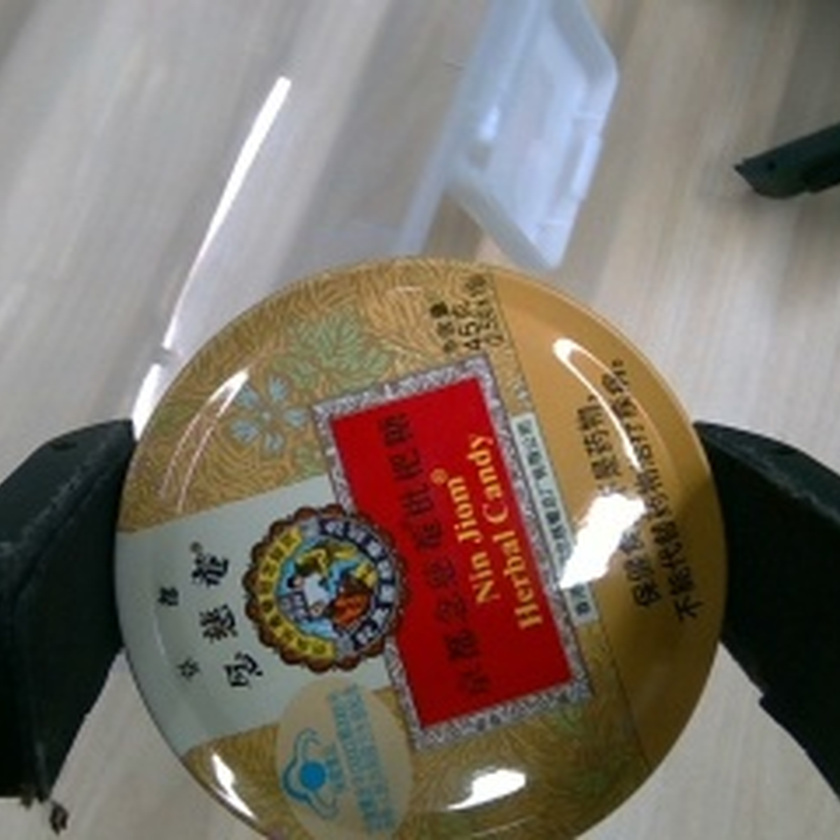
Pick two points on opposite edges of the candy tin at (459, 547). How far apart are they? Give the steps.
Actual span ≈ 6.6 cm
Opposite edges: (120, 547), (722, 547)
Span in the image = 722 - 120 = 602 px
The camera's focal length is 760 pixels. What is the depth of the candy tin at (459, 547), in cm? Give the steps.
Distance = focal length · actual span / span in the image = 760 · 6.6 / 602 = 8.3 cm
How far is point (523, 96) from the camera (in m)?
0.18
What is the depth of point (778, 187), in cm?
25.4
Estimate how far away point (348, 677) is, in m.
0.08
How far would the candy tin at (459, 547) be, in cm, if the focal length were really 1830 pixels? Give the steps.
Distance = focal length · actual span / span in the image = 1830 · 6.6 / 602 = 20.1 cm
